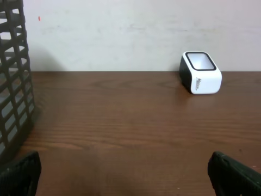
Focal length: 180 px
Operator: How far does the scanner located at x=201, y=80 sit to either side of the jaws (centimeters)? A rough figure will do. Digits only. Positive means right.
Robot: +21
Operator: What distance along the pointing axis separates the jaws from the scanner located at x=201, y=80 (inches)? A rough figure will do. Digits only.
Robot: 15
